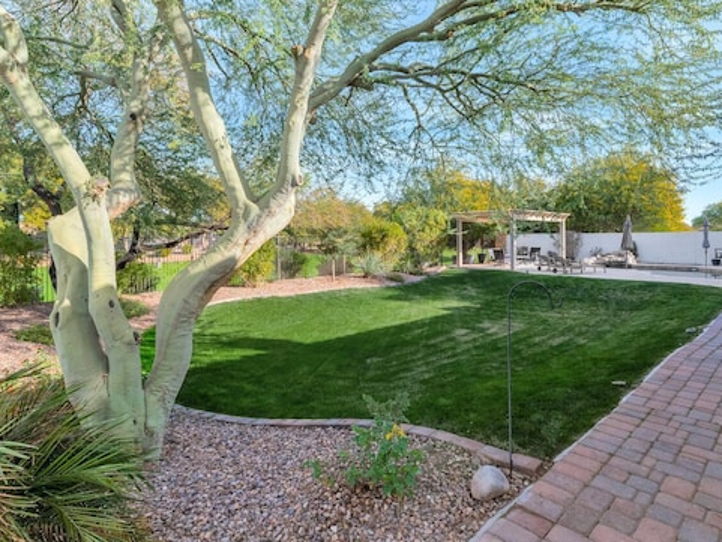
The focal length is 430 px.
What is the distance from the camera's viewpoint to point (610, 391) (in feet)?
15.5

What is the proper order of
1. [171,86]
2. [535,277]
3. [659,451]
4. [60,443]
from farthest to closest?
1. [535,277]
2. [171,86]
3. [659,451]
4. [60,443]

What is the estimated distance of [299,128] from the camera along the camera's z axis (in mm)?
3545

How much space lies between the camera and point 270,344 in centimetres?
791

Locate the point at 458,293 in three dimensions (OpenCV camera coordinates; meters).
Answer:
(3.20, 0.73, 13.78)

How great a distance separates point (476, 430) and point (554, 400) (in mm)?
1224

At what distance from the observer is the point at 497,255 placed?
960 inches

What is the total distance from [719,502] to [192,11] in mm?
6006

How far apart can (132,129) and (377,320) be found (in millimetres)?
6791

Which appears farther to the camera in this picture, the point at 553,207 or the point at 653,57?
the point at 553,207

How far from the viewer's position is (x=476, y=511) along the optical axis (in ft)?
8.93

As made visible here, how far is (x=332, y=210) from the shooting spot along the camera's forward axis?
17366mm

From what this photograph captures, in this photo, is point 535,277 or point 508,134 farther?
point 535,277

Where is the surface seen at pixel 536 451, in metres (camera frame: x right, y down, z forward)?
(1.43, 1.46, 3.42)

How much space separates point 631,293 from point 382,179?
9.46 m

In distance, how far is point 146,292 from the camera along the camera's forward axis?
13.6 metres

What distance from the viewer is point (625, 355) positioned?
20.6ft

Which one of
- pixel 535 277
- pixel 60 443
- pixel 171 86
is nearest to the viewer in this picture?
pixel 60 443

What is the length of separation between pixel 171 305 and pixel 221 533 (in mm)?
1771

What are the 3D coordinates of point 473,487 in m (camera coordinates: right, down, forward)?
(0.77, 1.48, 2.88)

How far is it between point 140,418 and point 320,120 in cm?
448

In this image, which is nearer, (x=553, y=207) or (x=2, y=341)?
(x=553, y=207)

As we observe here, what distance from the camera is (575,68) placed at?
473 cm
